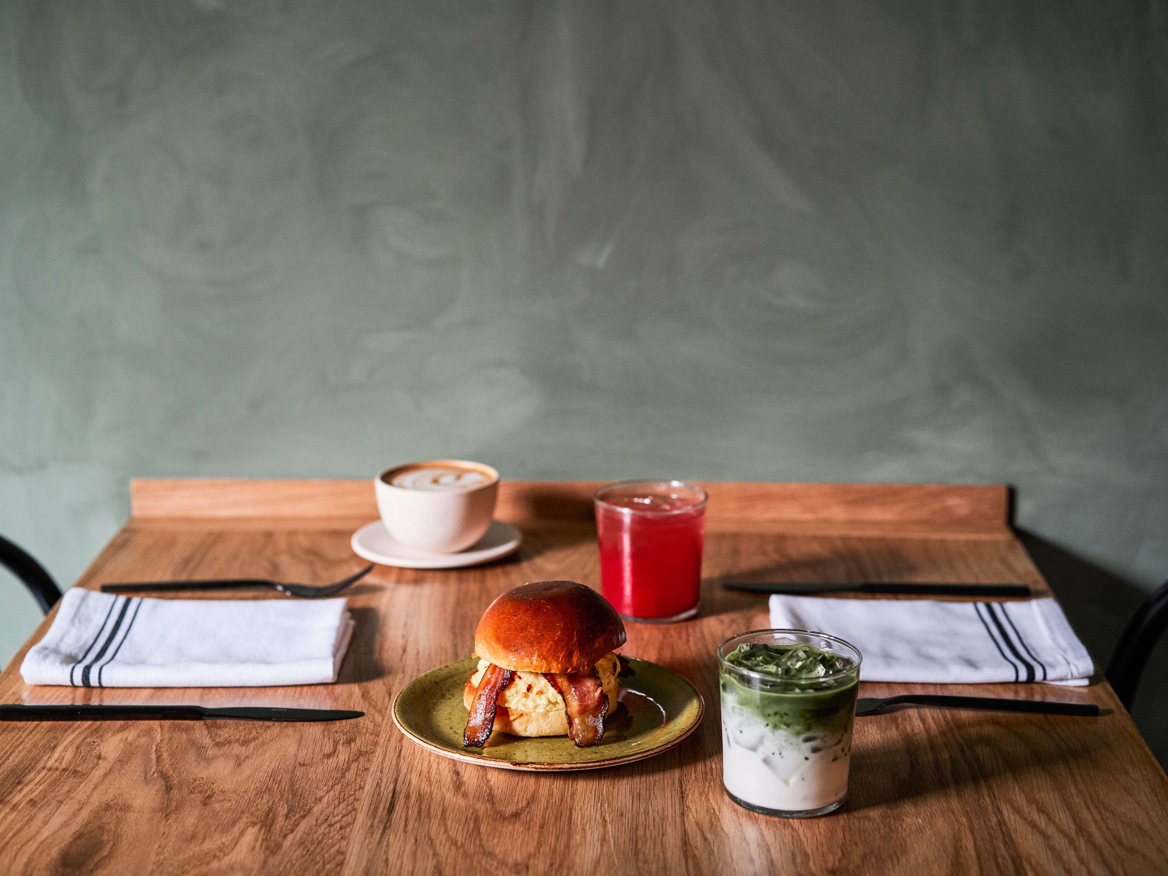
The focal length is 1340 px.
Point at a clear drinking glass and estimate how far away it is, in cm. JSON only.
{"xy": [788, 723], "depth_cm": 73.9}
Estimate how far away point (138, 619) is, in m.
0.972
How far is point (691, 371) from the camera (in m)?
1.219
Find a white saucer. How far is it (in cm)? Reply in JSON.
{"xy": [412, 558], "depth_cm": 110.7}
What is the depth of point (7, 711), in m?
0.852
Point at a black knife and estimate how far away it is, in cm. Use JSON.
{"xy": [878, 588], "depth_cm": 105.1}
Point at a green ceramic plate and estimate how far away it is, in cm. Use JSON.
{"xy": [623, 741], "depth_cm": 80.8}
